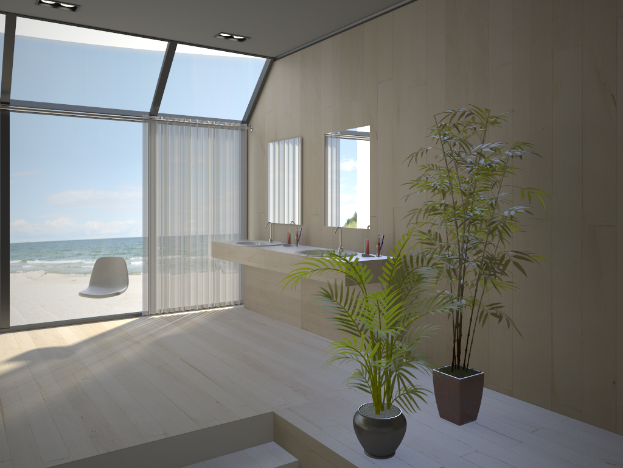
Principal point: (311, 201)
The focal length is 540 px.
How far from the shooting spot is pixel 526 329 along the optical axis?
3.27m

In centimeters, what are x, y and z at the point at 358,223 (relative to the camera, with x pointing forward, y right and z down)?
(462, 40, 19)

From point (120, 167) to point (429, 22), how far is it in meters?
12.9

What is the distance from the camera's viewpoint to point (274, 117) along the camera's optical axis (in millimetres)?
5825

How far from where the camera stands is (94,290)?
4967 mm

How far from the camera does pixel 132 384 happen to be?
3.58 m

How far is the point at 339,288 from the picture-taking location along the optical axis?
462 centimetres

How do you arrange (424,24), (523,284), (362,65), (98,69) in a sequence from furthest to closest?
(98,69) → (362,65) → (424,24) → (523,284)

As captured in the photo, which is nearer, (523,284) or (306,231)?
(523,284)

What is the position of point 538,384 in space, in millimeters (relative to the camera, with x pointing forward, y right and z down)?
(3207, 1350, 1086)

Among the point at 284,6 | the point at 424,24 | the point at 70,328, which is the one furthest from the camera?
the point at 70,328

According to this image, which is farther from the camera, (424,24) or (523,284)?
(424,24)

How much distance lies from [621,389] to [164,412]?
249 centimetres

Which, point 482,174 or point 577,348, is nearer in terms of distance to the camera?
point 482,174

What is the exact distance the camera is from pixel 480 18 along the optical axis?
355 centimetres

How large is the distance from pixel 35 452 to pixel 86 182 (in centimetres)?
1329

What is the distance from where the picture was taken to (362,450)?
8.66ft

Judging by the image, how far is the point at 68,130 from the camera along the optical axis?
14.6m

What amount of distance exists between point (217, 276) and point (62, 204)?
1030 cm

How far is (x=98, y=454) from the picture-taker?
259 centimetres

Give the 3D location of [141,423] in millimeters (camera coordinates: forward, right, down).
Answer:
(2945, -930, 1213)

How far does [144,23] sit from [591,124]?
363 centimetres
